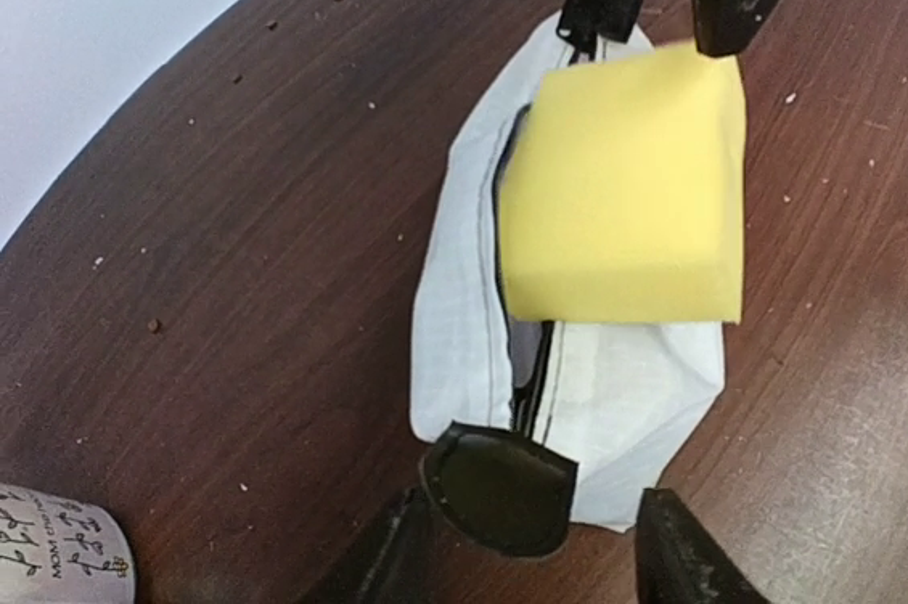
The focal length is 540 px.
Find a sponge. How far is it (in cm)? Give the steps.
Position in the image: (622, 179)
Endpoints: (503, 182), (741, 182)
Span in the image = 741 - 503 = 238 px
Actual span ~ 6.9 cm
Depth = focal length * actual span / span in the image = 540 * 6.9 / 238 = 15.7 cm
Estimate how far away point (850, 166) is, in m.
0.270
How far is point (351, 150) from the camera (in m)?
0.334
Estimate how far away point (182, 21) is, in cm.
46.6
